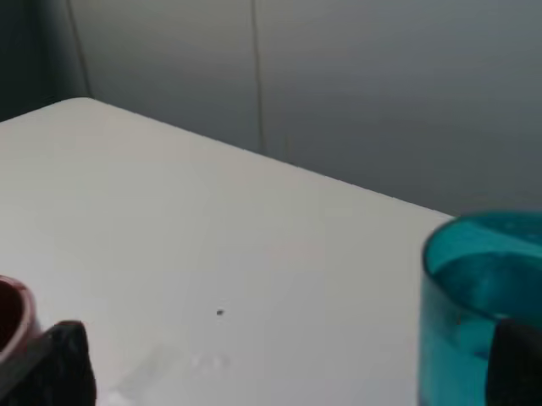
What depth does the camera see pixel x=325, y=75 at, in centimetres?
54.6 centimetres
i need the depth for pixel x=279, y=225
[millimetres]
380 millimetres
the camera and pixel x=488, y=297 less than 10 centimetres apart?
nope
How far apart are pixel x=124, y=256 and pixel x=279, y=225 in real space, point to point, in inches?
4.4 inches
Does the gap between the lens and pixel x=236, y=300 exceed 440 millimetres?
nope
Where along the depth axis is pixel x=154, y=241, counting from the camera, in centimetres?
37.3 centimetres
